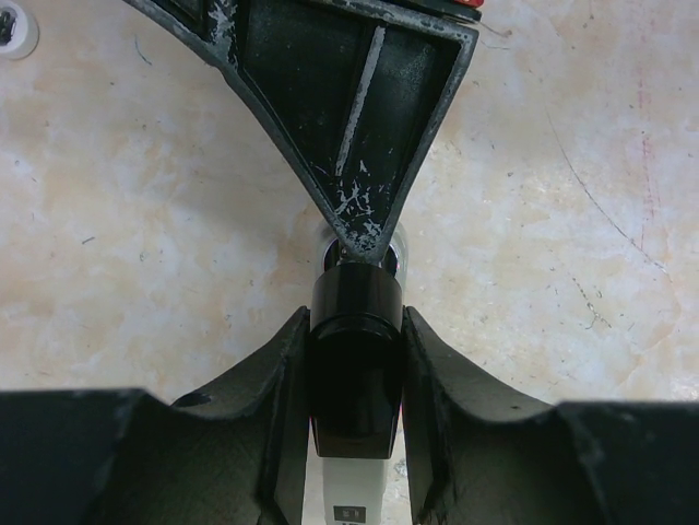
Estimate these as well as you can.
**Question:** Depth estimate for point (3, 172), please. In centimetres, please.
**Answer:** Roughly 22.5 centimetres

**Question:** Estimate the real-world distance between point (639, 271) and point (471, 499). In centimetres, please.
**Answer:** Roughly 20.9 centimetres

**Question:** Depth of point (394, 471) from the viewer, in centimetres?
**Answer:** Roughly 22.5 centimetres

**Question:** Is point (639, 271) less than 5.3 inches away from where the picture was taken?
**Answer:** No

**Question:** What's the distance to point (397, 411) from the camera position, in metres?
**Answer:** Roughly 0.122 metres

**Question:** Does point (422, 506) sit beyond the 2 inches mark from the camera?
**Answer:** Yes

